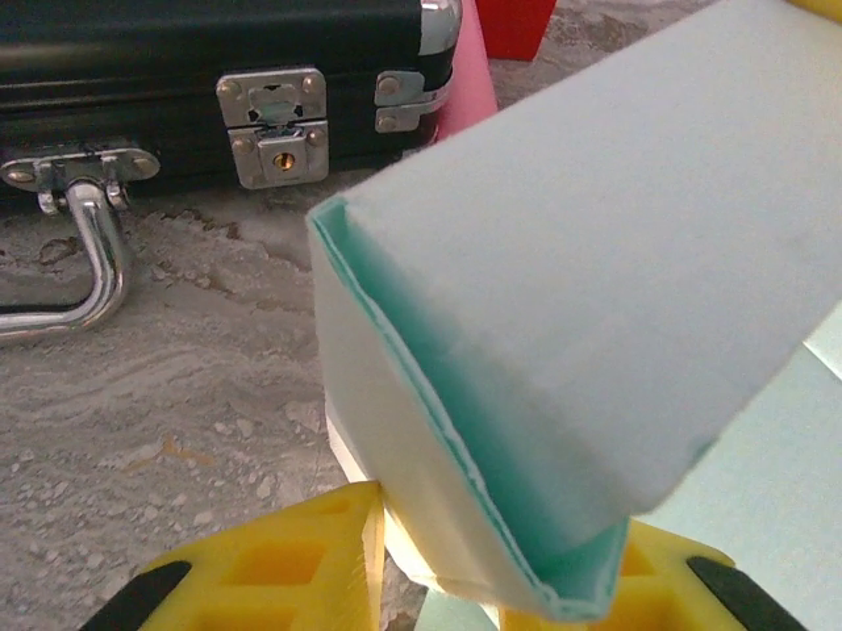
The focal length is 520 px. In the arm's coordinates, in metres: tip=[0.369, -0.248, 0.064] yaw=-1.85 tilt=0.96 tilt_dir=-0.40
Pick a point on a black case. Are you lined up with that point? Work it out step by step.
Black case: pixel (103, 72)
Spot straight below the gripper: (434, 510)
Gap right in the image ≈ -0.077 m
Gap up in the image ≈ 0.088 m
Image right, in the arm's axes = (cos(yaw), sin(yaw)) = (cos(-1.85), sin(-1.85)) = (-0.276, -0.961)
Image up, in the arm's axes = (-sin(yaw), cos(yaw)) = (0.961, -0.276)
Move = gap right * image right + gap up * image up = -0.077 * (-0.276, -0.961) + 0.088 * (0.961, -0.276) = (0.106, 0.050) m
New position = tip + move = (0.369, -0.248) + (0.106, 0.050) = (0.475, -0.198) m
Length of the move = sqrt(0.106^2 + 0.050^2) = 0.117 m
Lined up (within 0.02 m)? 0.117 >= 0.02, so no
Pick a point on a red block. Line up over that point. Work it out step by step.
Red block: pixel (513, 23)
Spot straight below the gripper: (434, 510)
Gap right in the image ≈ 0.035 m
Gap up in the image ≈ 0.186 m
Image right, in the arm's axes = (cos(yaw), sin(yaw)) = (cos(-1.85), sin(-1.85)) = (-0.276, -0.961)
Image up, in the arm's axes = (-sin(yaw), cos(yaw)) = (0.961, -0.276)
Move = gap right * image right + gap up * image up = 0.035 * (-0.276, -0.961) + 0.186 * (0.961, -0.276) = (0.169, -0.085) m
New position = tip + move = (0.369, -0.248) + (0.169, -0.085) = (0.538, -0.333) m
Length of the move = sqrt(0.169^2 + (-0.085)^2) = 0.189 m
Already lined up (within 0.02 m)? 0.189 >= 0.02, so no
